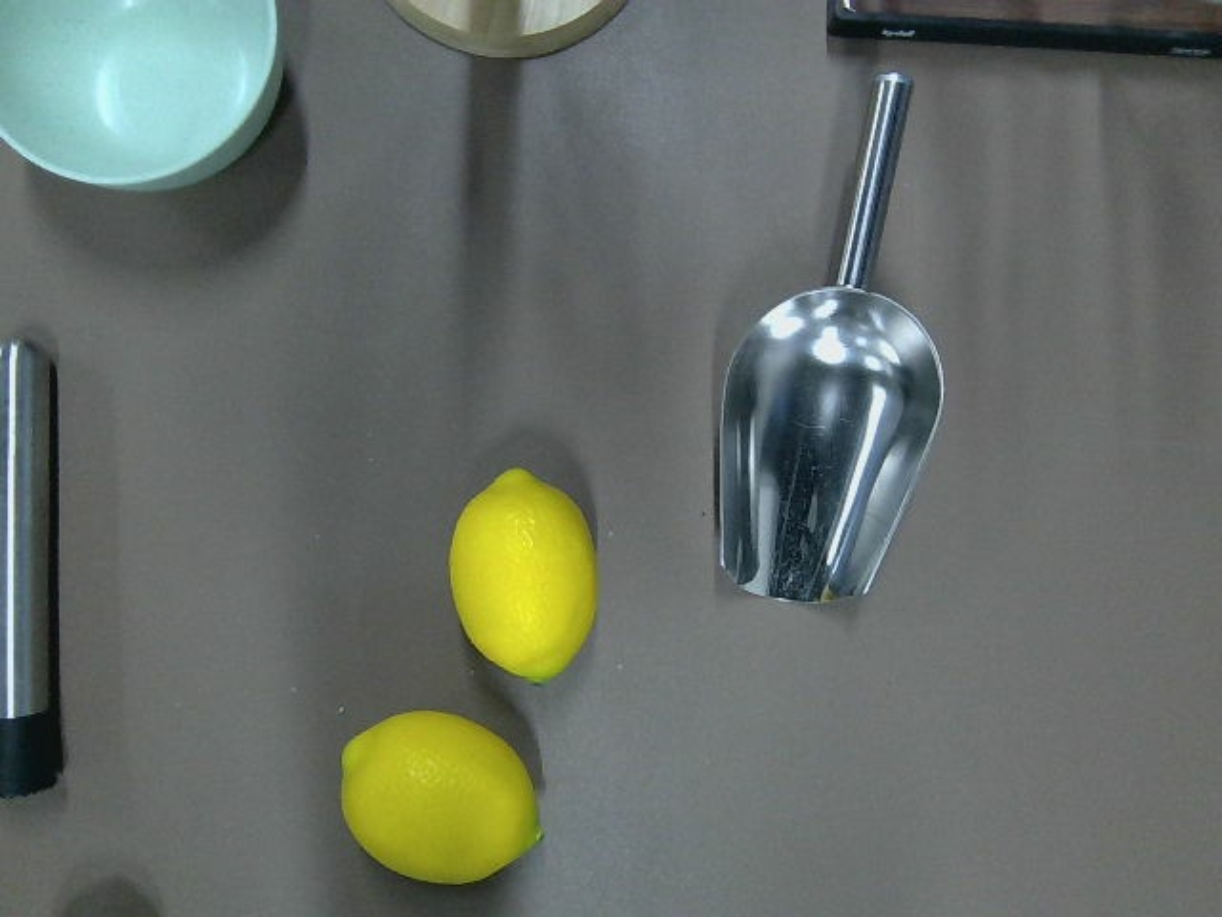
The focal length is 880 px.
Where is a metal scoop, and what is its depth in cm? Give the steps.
Position in the image: (833, 383)
Edge pixels: (768, 314), (940, 372)
Apparent span = sqrt((940 - 768)^2 + (372 - 314)^2) = 182 px
Actual span ≈ 8.0 cm
Distance from the camera = focal length * actual span / apparent span = 880 * 8.0 / 182 = 38.7 cm
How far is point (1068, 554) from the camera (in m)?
0.43
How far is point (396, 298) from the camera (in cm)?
42.8
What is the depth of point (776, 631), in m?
0.43
